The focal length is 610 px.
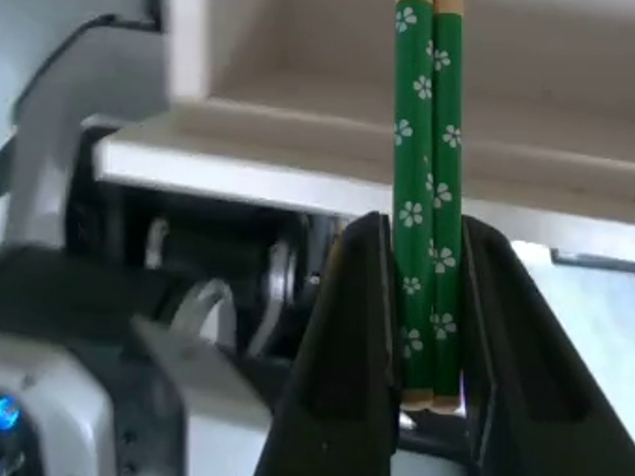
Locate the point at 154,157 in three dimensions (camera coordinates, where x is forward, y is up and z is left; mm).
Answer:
(282, 36, 73)

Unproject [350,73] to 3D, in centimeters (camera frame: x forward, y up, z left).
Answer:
(41.9, 11.2, -2.3)

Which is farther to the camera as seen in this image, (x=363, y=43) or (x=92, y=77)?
(x=92, y=77)

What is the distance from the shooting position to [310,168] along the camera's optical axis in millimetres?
276

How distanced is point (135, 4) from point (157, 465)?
65.7 cm

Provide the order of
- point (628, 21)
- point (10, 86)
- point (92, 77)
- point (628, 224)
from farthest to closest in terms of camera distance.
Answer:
point (10, 86) > point (92, 77) > point (628, 21) > point (628, 224)

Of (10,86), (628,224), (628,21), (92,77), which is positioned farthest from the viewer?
(10,86)

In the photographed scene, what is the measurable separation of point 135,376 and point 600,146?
271mm

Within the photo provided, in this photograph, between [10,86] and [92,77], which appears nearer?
[92,77]

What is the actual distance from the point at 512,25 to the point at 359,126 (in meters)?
0.17

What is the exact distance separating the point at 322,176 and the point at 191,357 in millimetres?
115

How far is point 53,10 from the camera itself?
83.8 cm

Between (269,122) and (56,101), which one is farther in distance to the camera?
(56,101)

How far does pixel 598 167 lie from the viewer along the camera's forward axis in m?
0.28

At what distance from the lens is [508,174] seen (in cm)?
28.6

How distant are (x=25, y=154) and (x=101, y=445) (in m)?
0.43

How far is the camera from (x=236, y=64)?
33.6 centimetres

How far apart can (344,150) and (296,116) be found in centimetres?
2.8

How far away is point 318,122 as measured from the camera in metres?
0.29

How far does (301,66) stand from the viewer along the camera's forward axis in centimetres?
42.3

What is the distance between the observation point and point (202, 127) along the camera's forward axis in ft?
1.00

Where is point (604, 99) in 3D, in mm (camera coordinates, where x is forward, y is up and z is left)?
(396, 94, -193)

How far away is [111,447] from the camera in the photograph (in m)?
0.32
